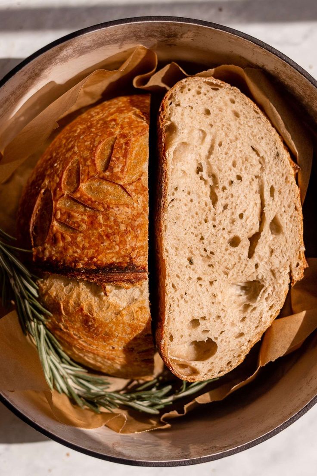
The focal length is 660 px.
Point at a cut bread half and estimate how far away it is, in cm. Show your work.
Pixel: (222, 227)
Edge pixels: (215, 377), (222, 82)
Span in the image = √((222 − 215)² + (377 − 82)²) = 295 px
Real span ≈ 19.5 cm
Depth = focal length × real span / span in the image = 660 × 19.5 / 295 = 43.6 cm
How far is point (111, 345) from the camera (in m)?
0.442
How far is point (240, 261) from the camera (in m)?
0.439
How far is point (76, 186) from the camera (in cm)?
42.7
